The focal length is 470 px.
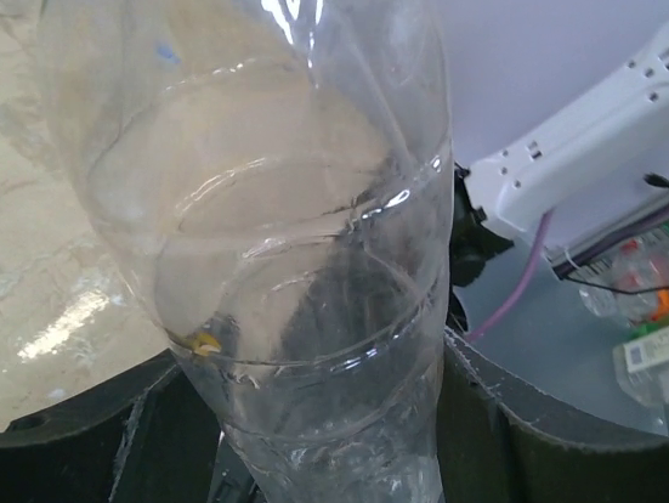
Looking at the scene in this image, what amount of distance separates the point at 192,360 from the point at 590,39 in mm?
635

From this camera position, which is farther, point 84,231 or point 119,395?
point 84,231

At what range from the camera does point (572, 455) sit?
51 mm

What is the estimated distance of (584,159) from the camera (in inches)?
13.38

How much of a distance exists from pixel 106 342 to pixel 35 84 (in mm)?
239

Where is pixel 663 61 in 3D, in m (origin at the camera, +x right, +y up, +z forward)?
(0.221, 0.127, 0.304)

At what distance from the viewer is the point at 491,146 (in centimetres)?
70.0

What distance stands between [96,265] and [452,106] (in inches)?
20.62

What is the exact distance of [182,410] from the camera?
0.10 meters

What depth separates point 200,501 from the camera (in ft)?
0.38

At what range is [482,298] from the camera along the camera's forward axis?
0.61 metres

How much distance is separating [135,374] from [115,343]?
0.898 feet

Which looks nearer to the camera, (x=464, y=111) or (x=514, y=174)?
(x=514, y=174)

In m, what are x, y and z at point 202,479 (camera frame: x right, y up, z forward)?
(-0.032, -0.056, 0.116)

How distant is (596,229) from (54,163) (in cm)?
69.8

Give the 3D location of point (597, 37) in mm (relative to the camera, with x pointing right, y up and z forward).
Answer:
(320, 260, 555)

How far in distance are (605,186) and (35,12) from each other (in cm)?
70.7

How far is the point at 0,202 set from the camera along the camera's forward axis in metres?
0.35

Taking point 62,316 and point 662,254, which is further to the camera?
point 662,254

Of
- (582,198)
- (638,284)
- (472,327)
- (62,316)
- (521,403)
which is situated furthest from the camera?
(638,284)

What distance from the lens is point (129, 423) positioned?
7.8 centimetres

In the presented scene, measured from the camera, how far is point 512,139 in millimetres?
680

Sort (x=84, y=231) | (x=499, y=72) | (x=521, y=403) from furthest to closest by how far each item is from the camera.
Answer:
(x=499, y=72)
(x=84, y=231)
(x=521, y=403)
